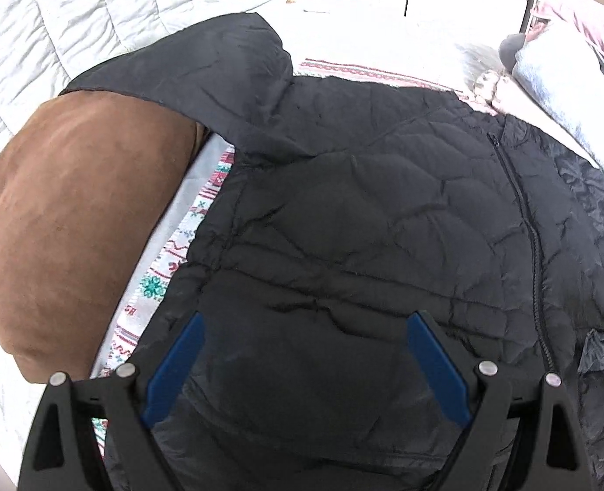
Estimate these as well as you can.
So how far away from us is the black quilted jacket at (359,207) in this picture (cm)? about 19.0 cm
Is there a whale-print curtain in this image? no
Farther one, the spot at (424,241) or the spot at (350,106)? the spot at (350,106)
